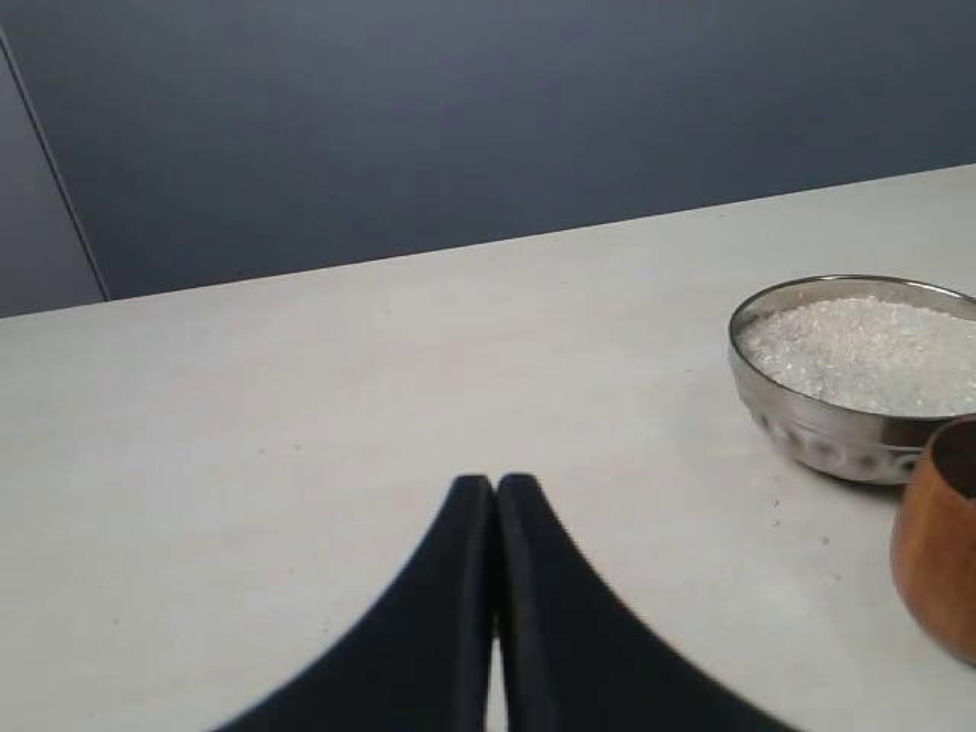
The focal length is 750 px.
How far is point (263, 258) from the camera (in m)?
0.934
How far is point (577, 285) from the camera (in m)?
0.609
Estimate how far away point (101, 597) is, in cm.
36.6
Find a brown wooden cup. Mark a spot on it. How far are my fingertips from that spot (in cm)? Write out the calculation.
Where the fingertips would meet: pixel (496, 532), depth ≈ 12.0 cm
Brown wooden cup: pixel (934, 540), depth ≈ 27.2 cm
Ahead = object depth − fingertip depth = 27.2 − 12.0 = 15.2 cm
Right of the fingertips ≈ 15.9 cm
Down from the fingertips ≈ 4.3 cm
Total distance = √(ahead² + right² + down²) = √(15.2² + 15.9² + 4.3²) = 22.4 cm
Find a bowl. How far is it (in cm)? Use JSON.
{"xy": [845, 443], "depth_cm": 33.8}
